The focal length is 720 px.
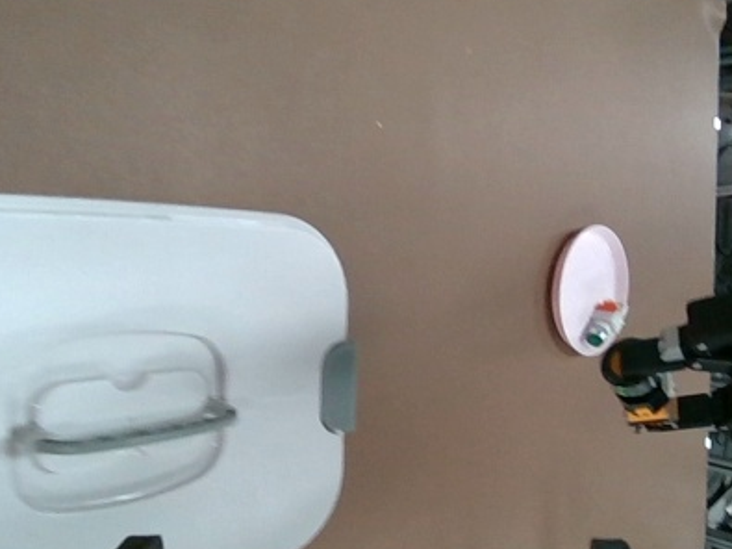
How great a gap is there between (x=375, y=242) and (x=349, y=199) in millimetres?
54

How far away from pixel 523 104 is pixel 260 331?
546mm

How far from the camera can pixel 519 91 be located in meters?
0.870

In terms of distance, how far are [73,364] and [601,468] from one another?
88.9 cm

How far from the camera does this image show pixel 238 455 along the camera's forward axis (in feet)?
1.502

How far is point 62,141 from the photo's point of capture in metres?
0.524

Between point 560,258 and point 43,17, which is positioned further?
point 560,258

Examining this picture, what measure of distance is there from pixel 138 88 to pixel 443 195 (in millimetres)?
351

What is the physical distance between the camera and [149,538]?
0.488ft

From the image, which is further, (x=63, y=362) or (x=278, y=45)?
(x=278, y=45)

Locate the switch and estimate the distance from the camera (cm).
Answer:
[647,392], 46.2 cm

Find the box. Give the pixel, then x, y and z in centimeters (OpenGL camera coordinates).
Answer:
(65,392), at (-15.6, -6.2, -38.3)

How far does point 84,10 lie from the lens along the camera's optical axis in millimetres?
530

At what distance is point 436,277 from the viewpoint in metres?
0.791

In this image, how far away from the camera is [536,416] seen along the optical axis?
0.938 m

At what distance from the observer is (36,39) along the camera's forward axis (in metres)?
0.510

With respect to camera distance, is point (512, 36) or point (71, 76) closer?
point (71, 76)

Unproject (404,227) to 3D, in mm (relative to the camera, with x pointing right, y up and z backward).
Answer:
(42, 49, -753)

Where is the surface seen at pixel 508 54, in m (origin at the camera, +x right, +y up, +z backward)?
(0.170, 0.260, -0.851)
